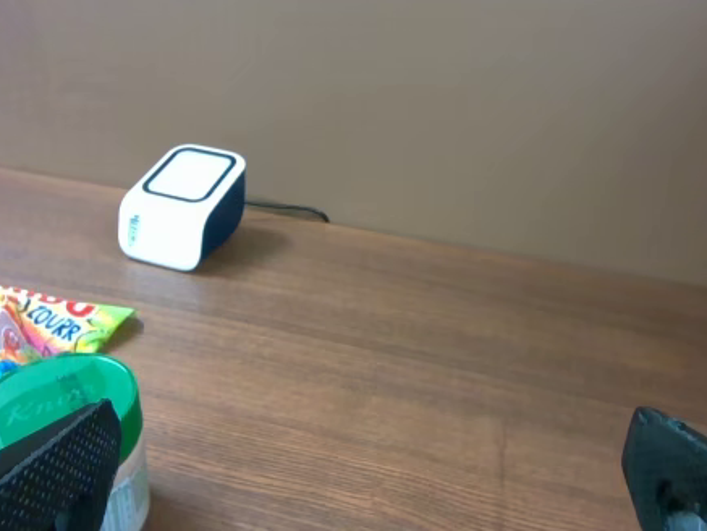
How much more must the gripper move forward for its fingers to be level with the small round container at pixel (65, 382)? No need to be exact. -> Roughly 11 centimetres.
How far sideways must you move the gripper to be aligned with the small round container? No need to be exact. -> Left by 14 centimetres.
